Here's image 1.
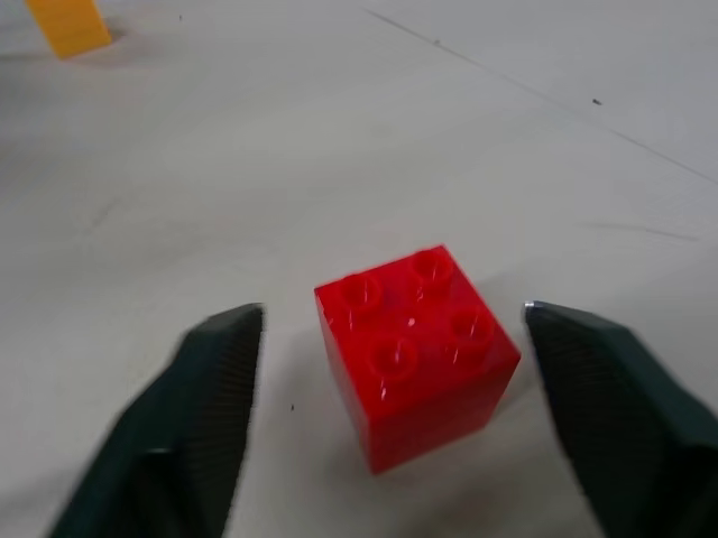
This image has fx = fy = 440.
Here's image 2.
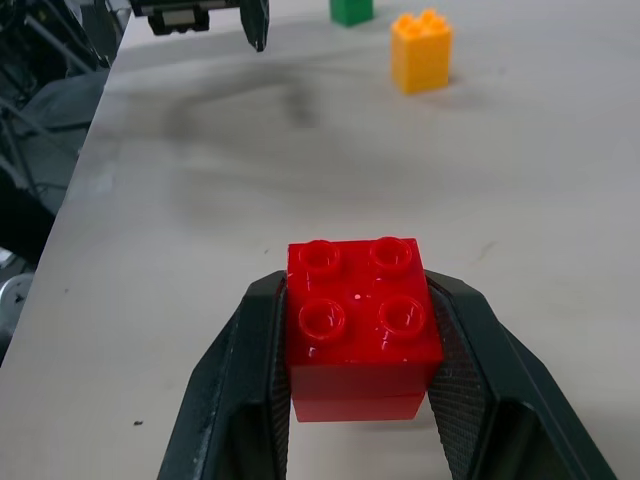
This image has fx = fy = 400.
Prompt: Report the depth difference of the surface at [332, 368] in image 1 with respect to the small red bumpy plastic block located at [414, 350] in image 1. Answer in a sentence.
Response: Along the optical axis, the surface at [332, 368] in image 1 is offset behind the small red bumpy plastic block located at [414, 350] in image 1 by 2.3 cm.

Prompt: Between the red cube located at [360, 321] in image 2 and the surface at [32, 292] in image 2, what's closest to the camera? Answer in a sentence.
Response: When the red cube located at [360, 321] in image 2 and the surface at [32, 292] in image 2 are compared by distance to the camera, the closer is the red cube located at [360, 321] in image 2.

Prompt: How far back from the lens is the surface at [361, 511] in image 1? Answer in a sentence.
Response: The camera is separated from the surface at [361, 511] in image 1 by 9.2 cm.

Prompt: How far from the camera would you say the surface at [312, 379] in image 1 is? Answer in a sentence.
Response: From where the picture was taken, the surface at [312, 379] in image 1 is about 10.7 cm away.

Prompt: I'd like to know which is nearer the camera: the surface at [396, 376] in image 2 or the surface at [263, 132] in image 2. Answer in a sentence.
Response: Of the two, the surface at [396, 376] in image 2 and the surface at [263, 132] in image 2, the one nearest the camera is the surface at [396, 376] in image 2.

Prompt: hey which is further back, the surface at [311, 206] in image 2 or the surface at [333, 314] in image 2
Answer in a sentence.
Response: Checking the surface at [311, 206] in image 2 against the surface at [333, 314] in image 2, the farther from the camera turns out to be the surface at [311, 206] in image 2.

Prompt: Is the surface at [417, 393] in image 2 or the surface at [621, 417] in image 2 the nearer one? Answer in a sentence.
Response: Comparing the surface at [417, 393] in image 2 and the surface at [621, 417] in image 2, the smaller distance from the camera belongs to the surface at [417, 393] in image 2.

